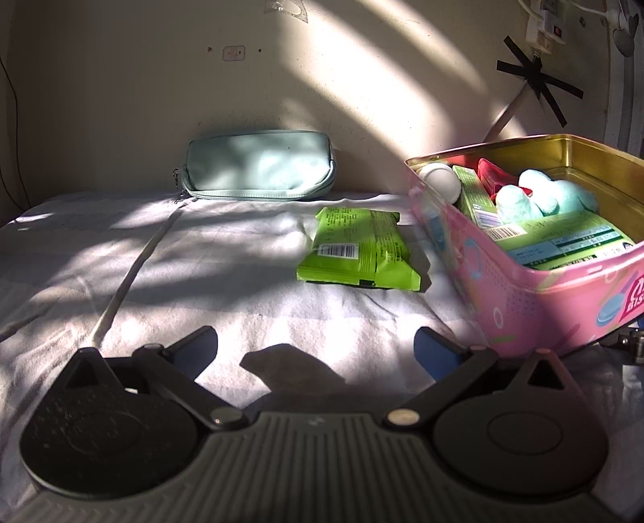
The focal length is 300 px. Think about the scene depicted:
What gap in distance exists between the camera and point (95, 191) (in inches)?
17.58

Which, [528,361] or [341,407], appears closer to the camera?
[528,361]

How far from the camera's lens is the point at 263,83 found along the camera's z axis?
0.377 m

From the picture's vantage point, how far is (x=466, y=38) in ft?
1.062

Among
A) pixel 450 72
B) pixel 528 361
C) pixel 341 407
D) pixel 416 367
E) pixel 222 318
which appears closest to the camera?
pixel 528 361

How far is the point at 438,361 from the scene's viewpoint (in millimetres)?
110

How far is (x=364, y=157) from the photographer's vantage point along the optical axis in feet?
1.430

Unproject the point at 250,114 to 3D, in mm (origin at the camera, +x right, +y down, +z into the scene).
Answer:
(-93, -214, 401)

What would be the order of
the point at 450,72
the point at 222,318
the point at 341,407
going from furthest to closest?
1. the point at 450,72
2. the point at 222,318
3. the point at 341,407

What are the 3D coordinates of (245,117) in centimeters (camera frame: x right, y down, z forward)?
(-10.1, -21.0, 40.3)

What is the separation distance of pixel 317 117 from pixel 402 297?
1.013ft

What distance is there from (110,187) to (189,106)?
0.218 meters

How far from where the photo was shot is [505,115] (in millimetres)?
384

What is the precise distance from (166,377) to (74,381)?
3.1cm

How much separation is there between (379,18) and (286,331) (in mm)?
430

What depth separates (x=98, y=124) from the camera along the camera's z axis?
1.268 feet

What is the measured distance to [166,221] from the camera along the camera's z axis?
31.6 centimetres

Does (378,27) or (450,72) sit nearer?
(378,27)

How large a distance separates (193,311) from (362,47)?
0.402m

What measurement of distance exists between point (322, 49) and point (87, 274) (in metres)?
0.402

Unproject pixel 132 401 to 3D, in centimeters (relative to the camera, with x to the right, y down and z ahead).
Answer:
(-4.4, 3.4, 5.7)

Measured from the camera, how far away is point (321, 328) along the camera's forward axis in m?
0.184

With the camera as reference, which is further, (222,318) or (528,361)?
(222,318)
